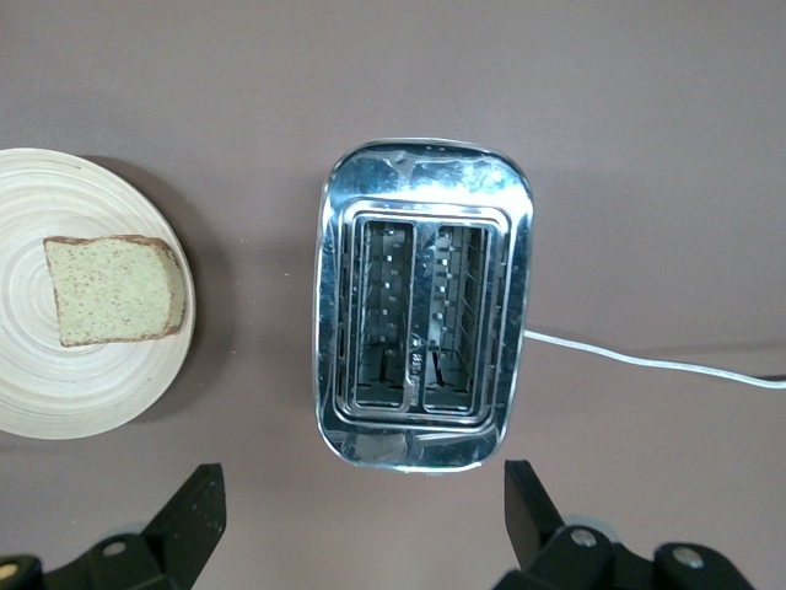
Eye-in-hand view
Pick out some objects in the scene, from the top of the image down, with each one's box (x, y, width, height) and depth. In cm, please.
- silver toaster: [313, 139, 220, 333], 34.1 cm
- white plate: [0, 149, 195, 290], 53.1 cm
- bread slice: [44, 235, 141, 112], 48.0 cm

